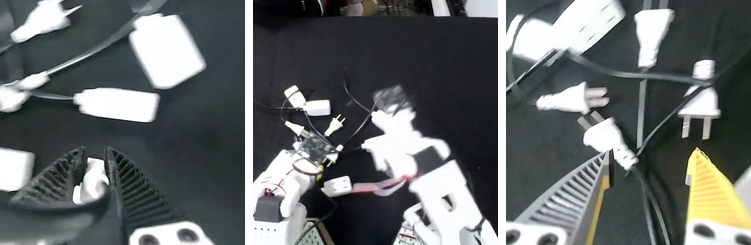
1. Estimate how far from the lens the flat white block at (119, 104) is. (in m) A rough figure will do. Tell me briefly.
The camera is separated from the flat white block at (119, 104) by 0.18m.
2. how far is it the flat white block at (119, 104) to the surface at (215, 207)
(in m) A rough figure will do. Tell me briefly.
From the flat white block at (119, 104) to the surface at (215, 207) it is 0.12m.
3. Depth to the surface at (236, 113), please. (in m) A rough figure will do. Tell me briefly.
From the lens, the surface at (236, 113) is about 0.21m away.
